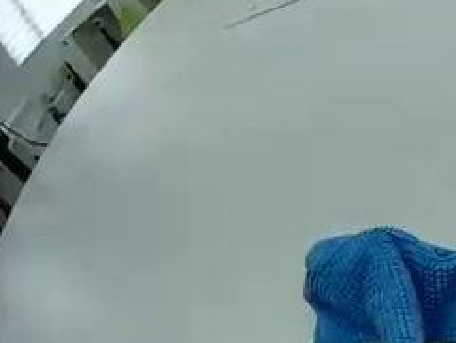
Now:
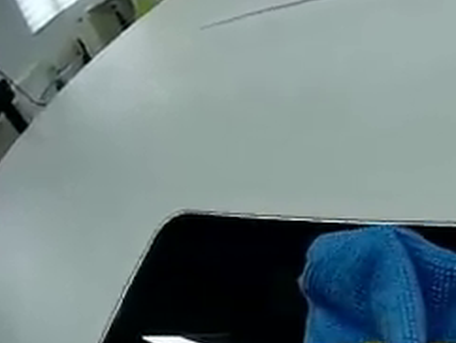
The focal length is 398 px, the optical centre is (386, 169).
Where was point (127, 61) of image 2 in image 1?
[133, 82]
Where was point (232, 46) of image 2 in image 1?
[285, 46]
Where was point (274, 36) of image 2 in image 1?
[345, 28]
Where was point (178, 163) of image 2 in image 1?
[281, 239]
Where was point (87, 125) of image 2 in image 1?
[103, 175]
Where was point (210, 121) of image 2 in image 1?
[308, 164]
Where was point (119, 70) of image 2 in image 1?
[126, 95]
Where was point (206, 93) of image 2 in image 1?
[277, 117]
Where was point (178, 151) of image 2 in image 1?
[271, 218]
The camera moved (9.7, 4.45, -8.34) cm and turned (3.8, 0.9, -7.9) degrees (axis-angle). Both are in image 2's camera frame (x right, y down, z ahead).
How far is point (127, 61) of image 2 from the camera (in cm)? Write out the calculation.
Same point in image 1: (133, 82)
Lens distortion: too large to triangulate
Depth by eye ≈ 53.9 cm
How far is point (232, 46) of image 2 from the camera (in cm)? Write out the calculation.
Same point in image 1: (285, 46)
Lens distortion: too large to triangulate
Depth by eye ≈ 41.2 cm
